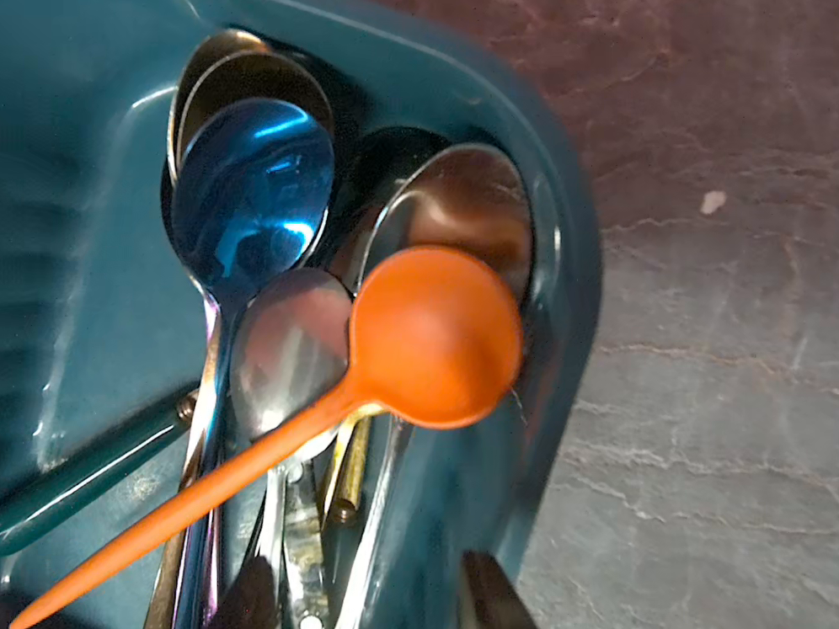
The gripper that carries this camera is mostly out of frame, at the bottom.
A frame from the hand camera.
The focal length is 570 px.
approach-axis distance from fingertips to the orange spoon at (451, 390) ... 0.028 m.
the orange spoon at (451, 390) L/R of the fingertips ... Right.
